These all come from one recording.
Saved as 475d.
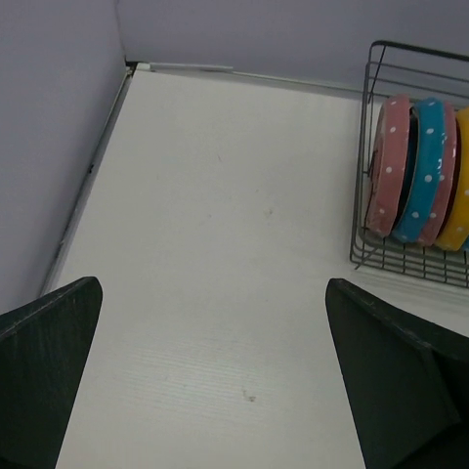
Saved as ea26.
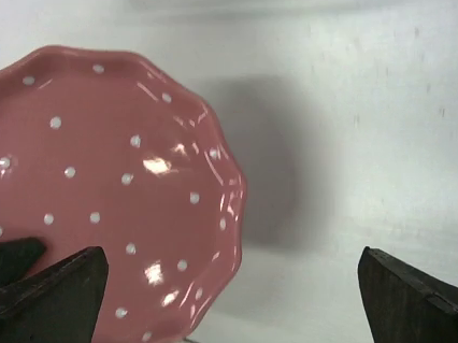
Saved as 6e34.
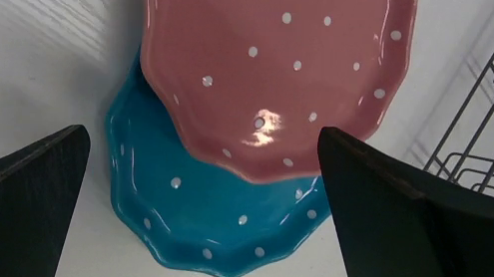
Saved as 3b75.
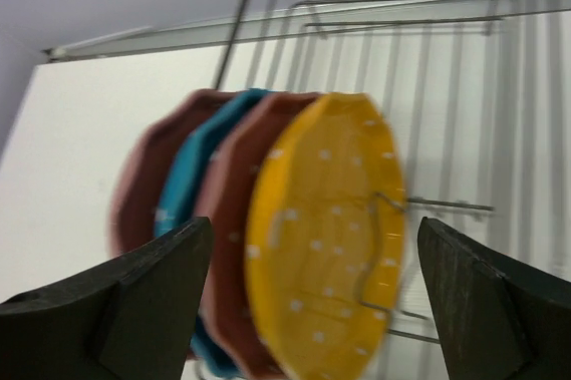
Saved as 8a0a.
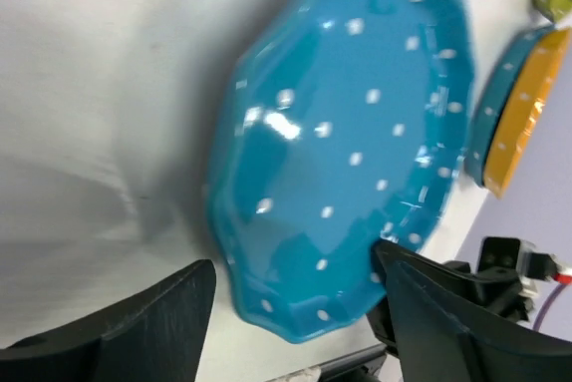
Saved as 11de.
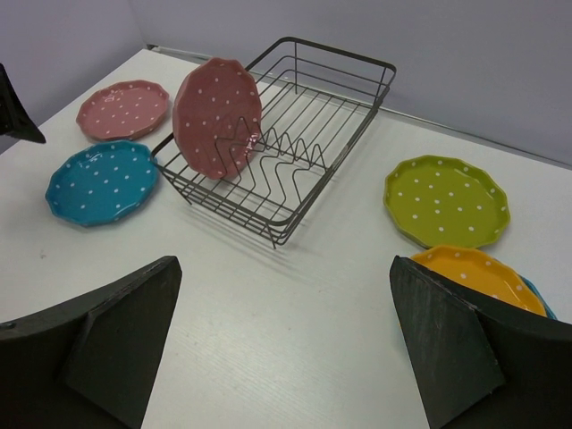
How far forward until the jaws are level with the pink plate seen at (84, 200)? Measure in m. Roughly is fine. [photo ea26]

Approximately 0.09 metres

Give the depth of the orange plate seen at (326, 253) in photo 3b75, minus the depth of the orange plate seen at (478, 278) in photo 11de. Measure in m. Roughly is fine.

-0.21 metres

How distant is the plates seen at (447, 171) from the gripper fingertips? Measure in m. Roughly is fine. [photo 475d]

Approximately 0.39 metres

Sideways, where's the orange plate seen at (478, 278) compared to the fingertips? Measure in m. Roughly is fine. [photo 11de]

Right 0.26 metres

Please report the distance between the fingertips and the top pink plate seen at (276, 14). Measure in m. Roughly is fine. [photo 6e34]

Approximately 0.12 metres

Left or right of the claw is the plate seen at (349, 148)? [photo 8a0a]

Right

